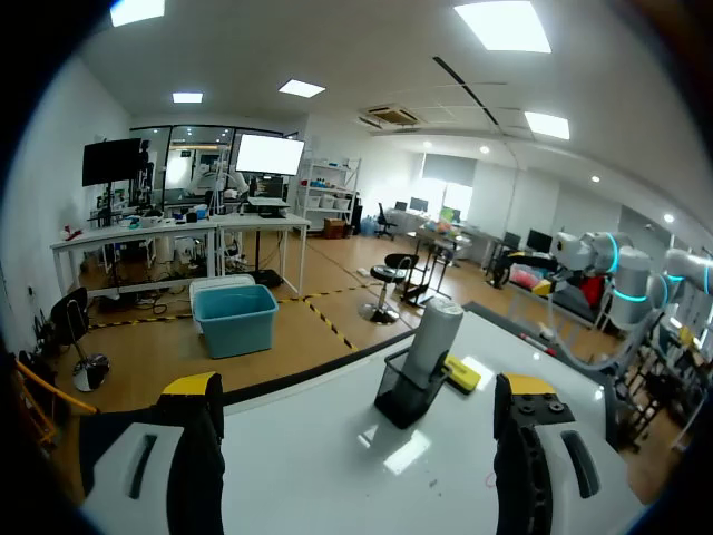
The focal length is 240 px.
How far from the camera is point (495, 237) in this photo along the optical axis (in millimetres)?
4214

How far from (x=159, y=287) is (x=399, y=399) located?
2.242 metres

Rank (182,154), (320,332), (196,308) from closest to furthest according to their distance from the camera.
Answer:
(196,308) → (320,332) → (182,154)

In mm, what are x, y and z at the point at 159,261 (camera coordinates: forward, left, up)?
(2264, 2675, 192)

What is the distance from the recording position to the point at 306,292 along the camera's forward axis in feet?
7.737

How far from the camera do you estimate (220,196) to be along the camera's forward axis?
230.3cm

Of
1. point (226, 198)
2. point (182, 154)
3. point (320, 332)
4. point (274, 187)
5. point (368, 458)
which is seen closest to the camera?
point (368, 458)

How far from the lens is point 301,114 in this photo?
156.46 inches

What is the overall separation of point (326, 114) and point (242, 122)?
2043 millimetres

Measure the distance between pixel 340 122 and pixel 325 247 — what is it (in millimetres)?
2869

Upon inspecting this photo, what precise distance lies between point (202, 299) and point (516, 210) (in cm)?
505.3

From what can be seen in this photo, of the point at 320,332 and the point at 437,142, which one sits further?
the point at 437,142

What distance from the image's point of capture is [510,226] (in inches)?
156.52

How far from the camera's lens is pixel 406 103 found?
2864 mm

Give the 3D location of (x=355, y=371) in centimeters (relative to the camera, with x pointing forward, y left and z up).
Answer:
(40.9, 1.1, -17.6)

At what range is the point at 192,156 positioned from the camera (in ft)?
12.184

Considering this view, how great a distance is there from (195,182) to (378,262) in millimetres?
2865

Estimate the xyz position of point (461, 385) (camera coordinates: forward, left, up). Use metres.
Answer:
(0.380, -0.187, -0.204)

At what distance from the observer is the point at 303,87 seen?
2599 millimetres

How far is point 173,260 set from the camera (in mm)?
2318

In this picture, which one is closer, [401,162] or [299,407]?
[299,407]

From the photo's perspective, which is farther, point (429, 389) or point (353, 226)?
point (353, 226)

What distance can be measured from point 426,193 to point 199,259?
191.38 inches
